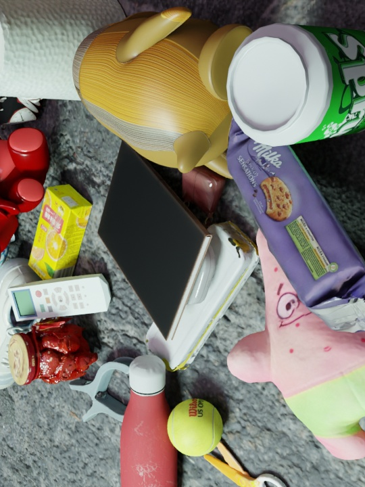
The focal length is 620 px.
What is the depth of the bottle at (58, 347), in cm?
85.8
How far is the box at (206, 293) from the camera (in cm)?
71.0
